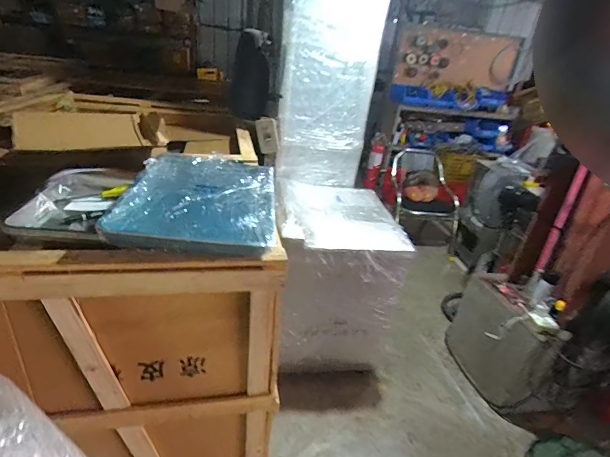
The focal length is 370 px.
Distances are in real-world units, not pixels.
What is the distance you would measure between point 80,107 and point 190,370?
164.1 cm

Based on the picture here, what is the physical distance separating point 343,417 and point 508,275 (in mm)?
1222

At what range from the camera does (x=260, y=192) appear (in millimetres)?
1125

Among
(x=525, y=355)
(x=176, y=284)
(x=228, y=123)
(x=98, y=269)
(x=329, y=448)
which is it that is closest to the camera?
(x=98, y=269)

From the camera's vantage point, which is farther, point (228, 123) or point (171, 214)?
point (228, 123)

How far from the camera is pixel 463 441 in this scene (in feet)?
5.495

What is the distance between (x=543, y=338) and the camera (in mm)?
1657

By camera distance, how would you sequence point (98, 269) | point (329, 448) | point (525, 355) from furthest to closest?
point (525, 355) > point (329, 448) > point (98, 269)

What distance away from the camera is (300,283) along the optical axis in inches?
61.75

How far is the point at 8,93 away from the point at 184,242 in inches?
79.52

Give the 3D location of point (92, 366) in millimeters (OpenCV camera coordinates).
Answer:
(-533, 347, 927)

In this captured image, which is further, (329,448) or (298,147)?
(298,147)

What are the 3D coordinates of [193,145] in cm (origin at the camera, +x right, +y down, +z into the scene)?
(-61.1, -45.4, 203.2)

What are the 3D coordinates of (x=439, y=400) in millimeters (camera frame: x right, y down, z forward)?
(681, 871, 1879)

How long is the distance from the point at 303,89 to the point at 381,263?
0.906m

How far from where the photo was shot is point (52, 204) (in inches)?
39.60

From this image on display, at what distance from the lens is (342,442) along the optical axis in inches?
65.90

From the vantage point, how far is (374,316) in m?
1.698

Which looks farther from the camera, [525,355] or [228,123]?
[228,123]

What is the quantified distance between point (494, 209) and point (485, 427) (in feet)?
4.341

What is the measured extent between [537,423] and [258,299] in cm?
178.6

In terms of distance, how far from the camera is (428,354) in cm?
211.8

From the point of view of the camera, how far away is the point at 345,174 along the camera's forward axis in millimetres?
2084
